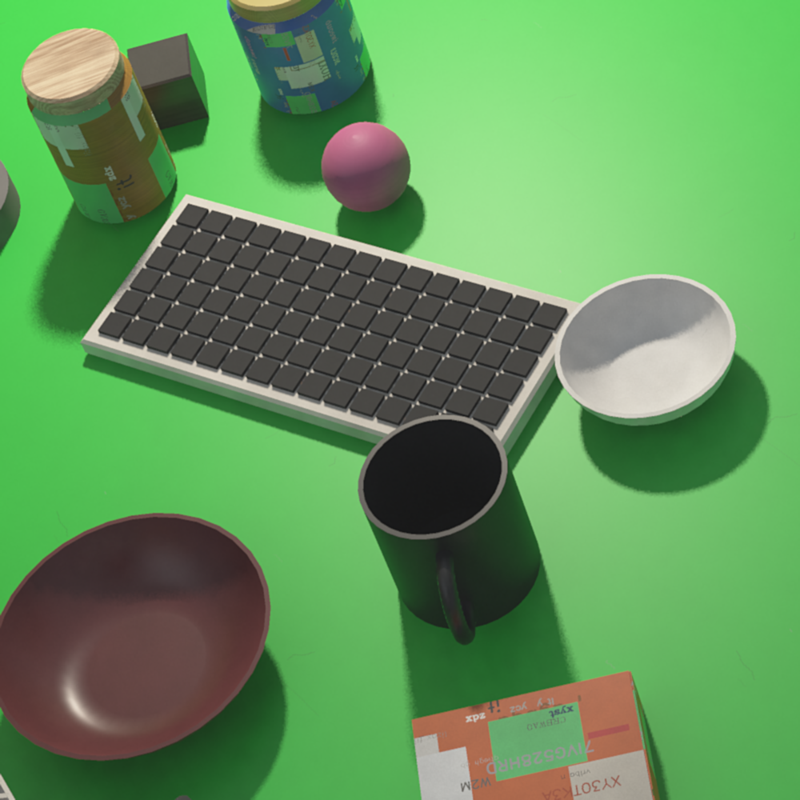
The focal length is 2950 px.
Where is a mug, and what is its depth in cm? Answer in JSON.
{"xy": [441, 496], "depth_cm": 170.9}
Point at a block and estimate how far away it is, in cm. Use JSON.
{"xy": [171, 80], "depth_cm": 195.1}
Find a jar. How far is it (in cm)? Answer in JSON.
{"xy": [98, 126], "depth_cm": 186.5}
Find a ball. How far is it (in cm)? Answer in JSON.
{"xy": [366, 166], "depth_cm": 184.9}
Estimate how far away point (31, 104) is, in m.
1.88
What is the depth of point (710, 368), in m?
1.74
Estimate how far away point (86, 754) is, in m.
1.65
